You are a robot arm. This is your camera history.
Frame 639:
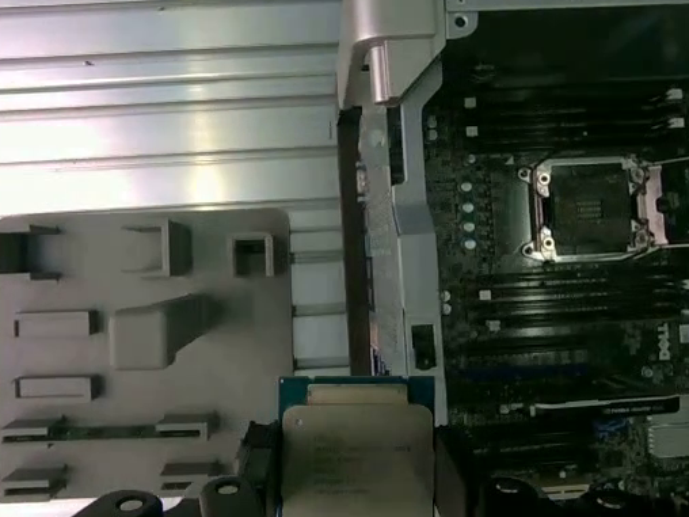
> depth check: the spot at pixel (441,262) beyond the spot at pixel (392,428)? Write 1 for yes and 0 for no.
1
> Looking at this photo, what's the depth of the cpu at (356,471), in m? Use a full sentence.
The depth at the cpu at (356,471) is 0.147 metres.
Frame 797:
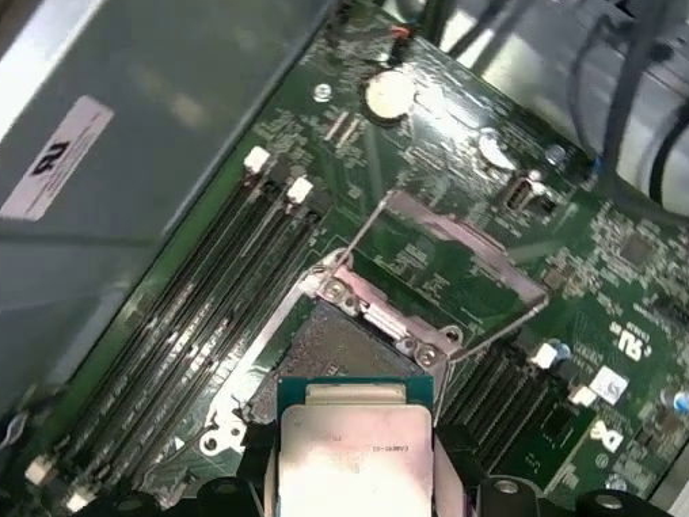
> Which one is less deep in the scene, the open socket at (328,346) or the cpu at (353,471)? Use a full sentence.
Looking at the open socket at (328,346) and the cpu at (353,471), what sits nearer the lens is the cpu.
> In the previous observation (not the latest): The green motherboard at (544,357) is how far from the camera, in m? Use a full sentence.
The green motherboard at (544,357) has a depth from the camera of 0.394 metres.
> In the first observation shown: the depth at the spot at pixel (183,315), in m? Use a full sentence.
Along the camera's viewing axis, the spot at pixel (183,315) is 0.322 metres out.
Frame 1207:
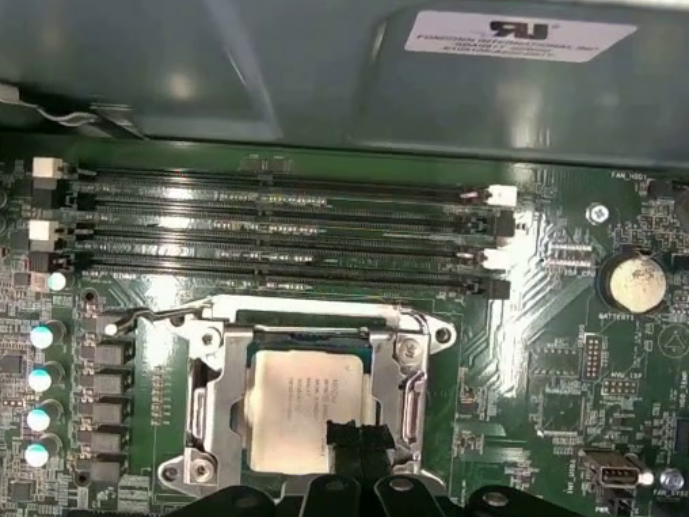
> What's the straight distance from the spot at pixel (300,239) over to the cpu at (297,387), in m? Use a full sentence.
The spot at pixel (300,239) and the cpu at (297,387) sit about 0.051 metres from each other.
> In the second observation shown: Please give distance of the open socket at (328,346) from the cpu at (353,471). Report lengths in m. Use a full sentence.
The direct distance between the open socket at (328,346) and the cpu at (353,471) works out to 0.080 metres.
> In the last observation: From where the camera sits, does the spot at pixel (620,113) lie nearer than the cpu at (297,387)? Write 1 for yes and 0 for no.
1
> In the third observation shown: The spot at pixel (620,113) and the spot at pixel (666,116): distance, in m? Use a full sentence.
The segment joining the spot at pixel (620,113) and the spot at pixel (666,116) has a length of 0.010 metres.
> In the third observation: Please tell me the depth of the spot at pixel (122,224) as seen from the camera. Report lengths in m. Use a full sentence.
The spot at pixel (122,224) appears at a camera distance of 0.186 metres.
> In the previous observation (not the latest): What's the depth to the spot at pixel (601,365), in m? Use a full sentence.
The distance from the camera to the spot at pixel (601,365) comes out to 0.231 metres.
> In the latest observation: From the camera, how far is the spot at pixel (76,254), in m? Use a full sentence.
The spot at pixel (76,254) sits 0.181 metres from the camera.
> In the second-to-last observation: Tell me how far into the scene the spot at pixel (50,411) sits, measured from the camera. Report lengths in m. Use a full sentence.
Seen from the camera, the spot at pixel (50,411) lies at a depth of 0.221 metres.
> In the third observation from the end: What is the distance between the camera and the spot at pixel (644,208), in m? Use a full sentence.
The depth at the spot at pixel (644,208) is 0.392 metres.
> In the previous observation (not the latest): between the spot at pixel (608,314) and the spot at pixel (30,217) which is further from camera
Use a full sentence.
When the spot at pixel (608,314) and the spot at pixel (30,217) are compared by camera distance, the farther is the spot at pixel (608,314).
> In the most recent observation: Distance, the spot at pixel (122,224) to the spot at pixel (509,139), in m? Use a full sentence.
In the real scene, the spot at pixel (122,224) and the spot at pixel (509,139) are separated by 0.131 metres, point to point.
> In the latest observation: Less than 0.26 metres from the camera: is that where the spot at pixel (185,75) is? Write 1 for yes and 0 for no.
1
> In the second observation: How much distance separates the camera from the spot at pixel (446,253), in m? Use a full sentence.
Looking through the camera, the spot at pixel (446,253) is about 0.227 metres away.
